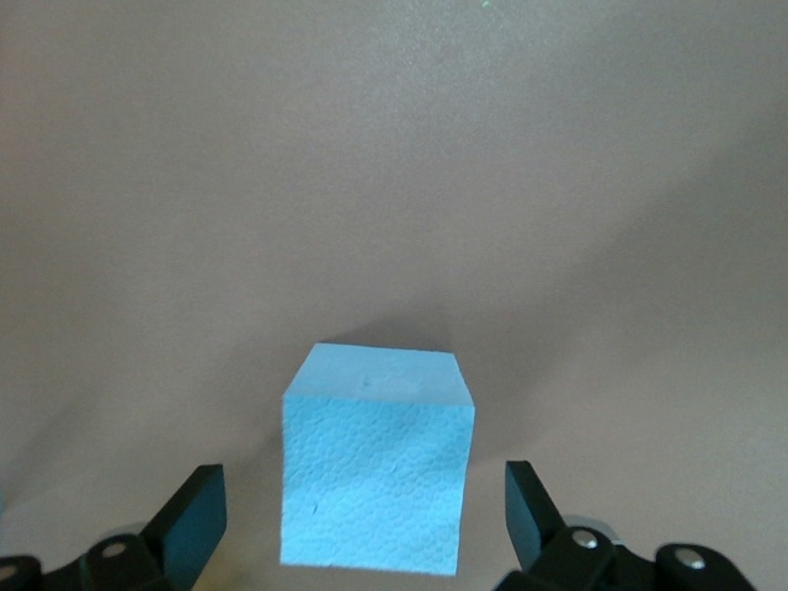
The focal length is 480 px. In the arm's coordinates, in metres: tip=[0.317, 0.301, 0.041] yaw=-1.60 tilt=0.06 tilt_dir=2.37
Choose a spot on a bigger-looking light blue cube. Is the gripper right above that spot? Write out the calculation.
Bigger-looking light blue cube: at (378, 419)
Spot straight below the gripper: (365, 470)
Offset right in the image ≈ 0.006 m
Offset up in the image ≈ 0.024 m
Image right, in the arm's axes = (cos(yaw), sin(yaw)) = (cos(-1.60), sin(-1.60)) = (-0.029, -1.000)
Image up, in the arm's axes = (-sin(yaw), cos(yaw)) = (1.000, -0.029)
Move = offset right × image right + offset up × image up = 0.006 × (-0.029, -1.000) + 0.024 × (1.000, -0.029) = (0.024, -0.007) m
Goal = tip + move = (0.317, 0.301) + (0.024, -0.007) = (0.341, 0.294) m
Distance to move = √(0.024² + (-0.007)²) = 0.025 m
Lined up (within 0.02 m)? 0.025 ≥ 0.02, so no
